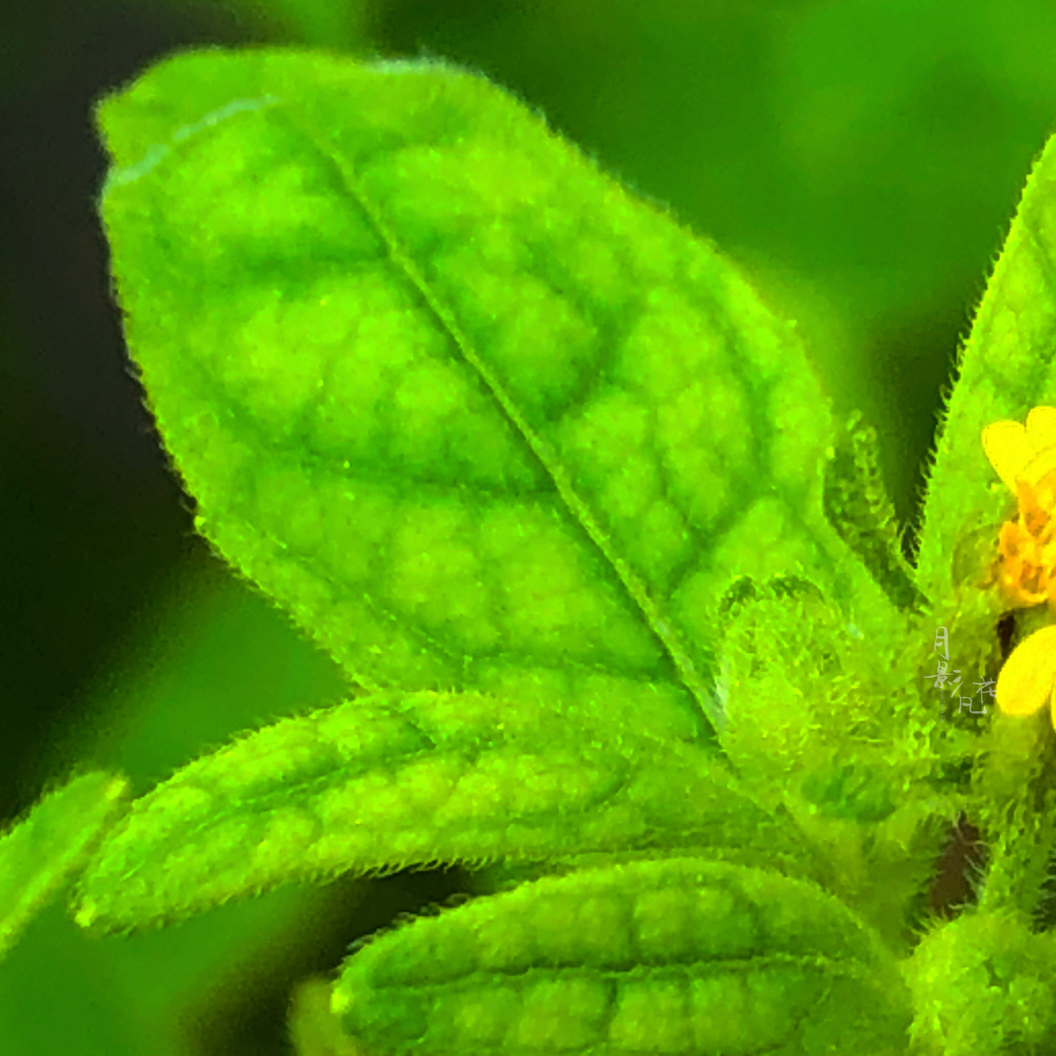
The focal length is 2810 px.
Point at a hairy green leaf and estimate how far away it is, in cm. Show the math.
Pixel: (452, 371)
Endpoints: (101, 117), (849, 593)
Span in the image = sqrt((849 - 101)^2 + (593 - 117)^2) = 887 px
Physical span ≈ 2.7 cm
Depth = focal length * physical span / span in the image = 2810 * 2.7 / 887 = 8.6 cm
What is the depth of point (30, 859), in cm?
7.6
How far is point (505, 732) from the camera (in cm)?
7.4
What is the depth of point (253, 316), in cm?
8.5
